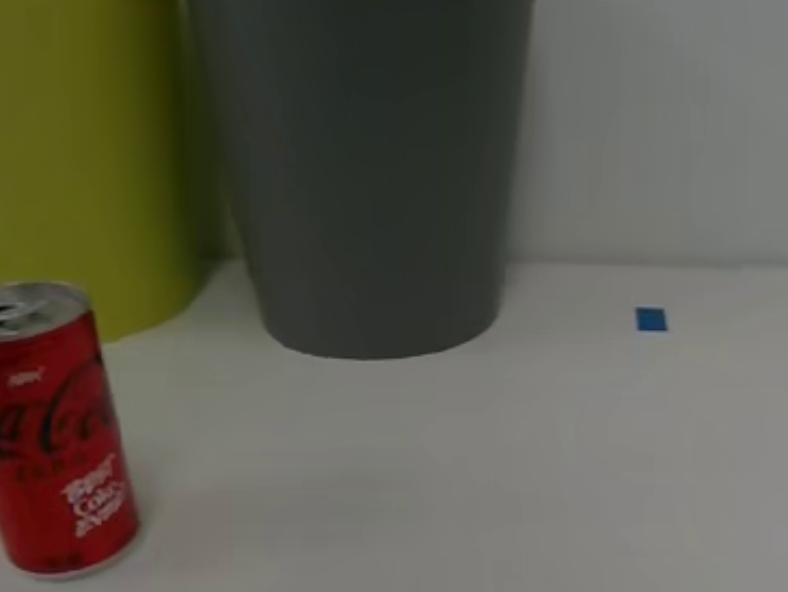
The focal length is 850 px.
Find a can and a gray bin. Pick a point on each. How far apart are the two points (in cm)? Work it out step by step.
Can: at (37, 431), depth: about 29.1 cm
Gray bin: at (365, 126), depth: about 42.0 cm
Offset across the image: about 18.2 cm
Depth offset = 42.0 - 29.1 = 12.9 cm
Distance = sqrt(offset across the image^2 + depth offset^2) = sqrt(18.2^2 + 12.9^2) = 22.3 cm
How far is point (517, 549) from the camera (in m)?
0.34
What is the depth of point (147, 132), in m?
0.49
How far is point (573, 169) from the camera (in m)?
0.61
